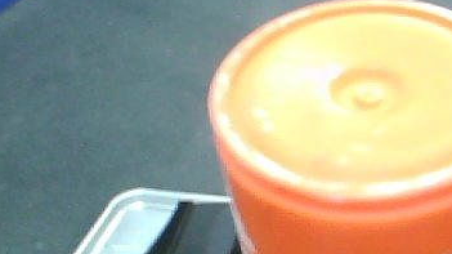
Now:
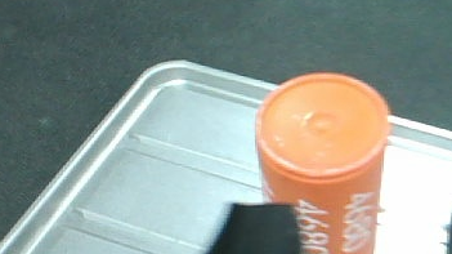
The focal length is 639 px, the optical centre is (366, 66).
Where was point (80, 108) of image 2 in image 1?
[66, 233]
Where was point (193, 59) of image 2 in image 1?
[147, 187]
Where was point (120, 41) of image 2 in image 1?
[90, 182]
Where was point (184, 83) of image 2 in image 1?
[143, 204]
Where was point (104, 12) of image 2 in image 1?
[75, 163]
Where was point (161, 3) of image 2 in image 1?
[118, 151]
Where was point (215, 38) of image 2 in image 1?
[162, 170]
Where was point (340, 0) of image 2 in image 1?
hidden
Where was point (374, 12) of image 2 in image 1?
hidden
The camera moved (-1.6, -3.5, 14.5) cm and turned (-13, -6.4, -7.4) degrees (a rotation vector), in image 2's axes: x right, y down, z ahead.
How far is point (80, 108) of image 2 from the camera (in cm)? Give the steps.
In image 1: (66, 233)
Lens distortion: small
With the camera's turn undone = (66, 233) rotated by (13, 6.4, 7.4) degrees = (147, 48)
Parallax in x = 147 − 80 = 67 px
Pixels from centre = 147 − 366 = -219 px
Depth = (focal length × move right − pixels from centre × move ahead) ÷ parallax = (639 × (-1.6) − (-219) × 14.5) ÷ 67 = (-1022.4 − (-3175.5)) ÷ 67 = 2153.1 ÷ 67 = 32.1 cm
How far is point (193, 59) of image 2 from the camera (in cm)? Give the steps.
In image 1: (147, 187)
Lens distortion: small
With the camera's turn undone = (147, 187) rotated by (13, 6.4, 7.4) degrees = (222, 16)
Parallax in y = 16 − 59 = -43 px
Pixels from centre = 16 − 66 = -50 px
Depth = (focal length × move down − pixels from centre × move ahead) ÷ parallax = (639 × (-3.5) − (-50) × 14.5) ÷ (-43) = (-2236.5 − (-725)) ÷ (-43) = -1511.5 ÷ (-43) = 35.2 cm
